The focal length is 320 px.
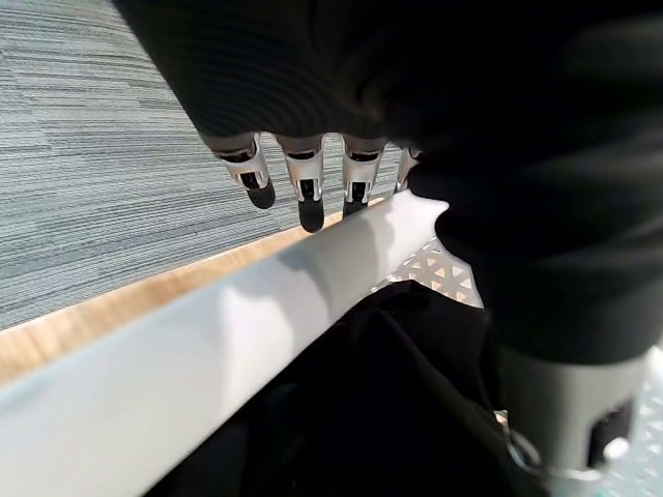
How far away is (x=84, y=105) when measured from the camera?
2.042 ft

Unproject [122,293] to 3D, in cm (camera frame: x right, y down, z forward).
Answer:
(-11.1, 1.4, 16.6)

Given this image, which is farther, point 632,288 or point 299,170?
point 299,170

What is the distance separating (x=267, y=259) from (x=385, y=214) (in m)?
0.062

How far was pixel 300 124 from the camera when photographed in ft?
0.271

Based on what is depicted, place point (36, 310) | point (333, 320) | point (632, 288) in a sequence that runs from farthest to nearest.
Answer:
point (36, 310)
point (333, 320)
point (632, 288)

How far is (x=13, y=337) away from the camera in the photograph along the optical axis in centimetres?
13.4

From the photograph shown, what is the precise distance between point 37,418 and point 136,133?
75.8 cm

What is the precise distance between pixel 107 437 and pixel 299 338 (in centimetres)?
5.9

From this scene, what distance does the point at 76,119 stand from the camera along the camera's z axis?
1.977 ft

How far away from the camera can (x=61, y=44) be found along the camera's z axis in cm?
64.8

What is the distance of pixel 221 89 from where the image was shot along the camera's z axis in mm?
75

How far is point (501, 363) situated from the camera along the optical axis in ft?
0.270

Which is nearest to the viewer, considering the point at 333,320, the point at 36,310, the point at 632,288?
the point at 632,288

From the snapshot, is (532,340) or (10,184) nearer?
(532,340)

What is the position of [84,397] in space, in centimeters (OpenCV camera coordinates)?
(-5.3, 2.7, 6.7)

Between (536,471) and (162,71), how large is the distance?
141mm

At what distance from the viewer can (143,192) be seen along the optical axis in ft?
2.077

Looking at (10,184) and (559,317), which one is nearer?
(559,317)

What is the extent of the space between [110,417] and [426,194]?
0.083m

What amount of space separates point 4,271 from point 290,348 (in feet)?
2.030

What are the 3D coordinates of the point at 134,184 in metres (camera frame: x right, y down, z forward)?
(-0.395, -0.158, 0.625)

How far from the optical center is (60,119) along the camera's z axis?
58.6 centimetres
